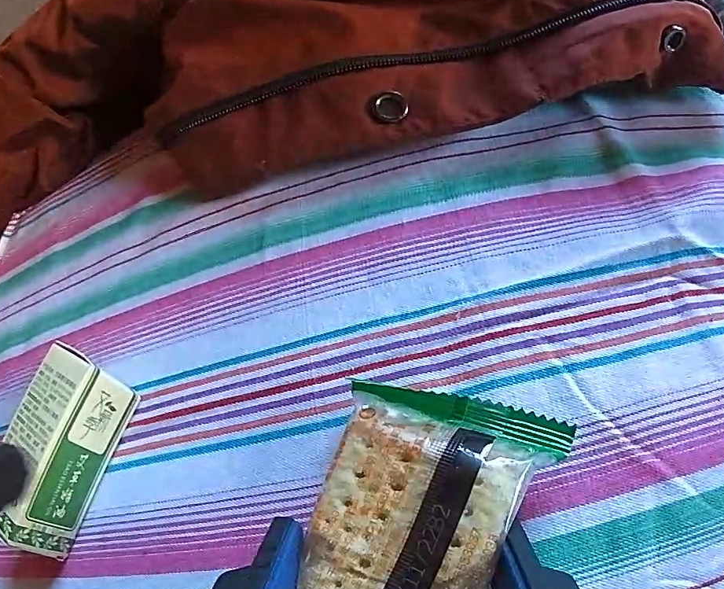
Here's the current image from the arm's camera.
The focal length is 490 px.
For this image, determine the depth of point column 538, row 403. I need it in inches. Somewhere near 5.0 in.
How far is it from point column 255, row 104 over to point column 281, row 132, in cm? Approximately 1.9 cm.
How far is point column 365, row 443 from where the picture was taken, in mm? Somewhere near 113 mm.
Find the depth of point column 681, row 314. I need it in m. Looks like 0.129 m.
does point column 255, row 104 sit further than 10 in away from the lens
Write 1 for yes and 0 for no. 0
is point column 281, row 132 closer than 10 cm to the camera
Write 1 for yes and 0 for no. 0
